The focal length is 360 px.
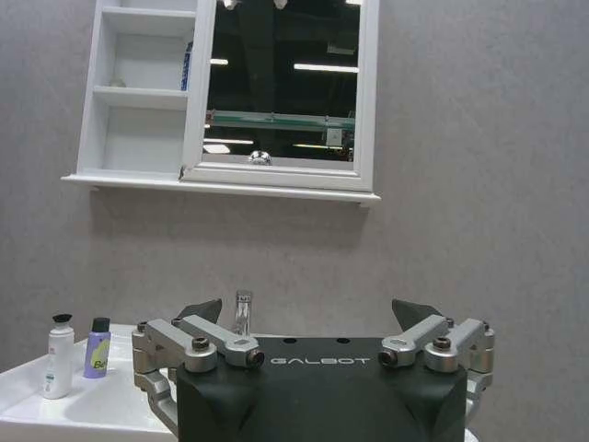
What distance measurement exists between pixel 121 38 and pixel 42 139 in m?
0.37

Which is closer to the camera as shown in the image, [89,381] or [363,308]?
[89,381]

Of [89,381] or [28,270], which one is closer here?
[89,381]

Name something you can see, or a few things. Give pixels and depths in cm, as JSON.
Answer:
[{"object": "white cabinet", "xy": [139, 97], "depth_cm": 94.6}]

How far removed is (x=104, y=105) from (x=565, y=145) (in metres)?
1.30

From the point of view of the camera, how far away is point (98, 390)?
0.72 m

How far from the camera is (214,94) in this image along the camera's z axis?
3.068 feet

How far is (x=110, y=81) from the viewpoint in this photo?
1005 mm

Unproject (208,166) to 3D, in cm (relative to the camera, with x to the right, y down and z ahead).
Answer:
(-20.6, -14.4, 89.7)

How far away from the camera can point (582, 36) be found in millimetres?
1027

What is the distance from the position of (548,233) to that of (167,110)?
112.8cm

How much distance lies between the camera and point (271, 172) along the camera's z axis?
35.05 inches

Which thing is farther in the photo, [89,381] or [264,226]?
[264,226]

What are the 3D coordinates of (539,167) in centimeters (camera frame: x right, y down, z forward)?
(70.3, -16.0, 99.9)

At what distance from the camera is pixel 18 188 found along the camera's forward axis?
999mm

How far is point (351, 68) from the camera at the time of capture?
95.1 centimetres

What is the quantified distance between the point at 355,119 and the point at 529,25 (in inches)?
24.42

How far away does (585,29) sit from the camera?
3.372 feet
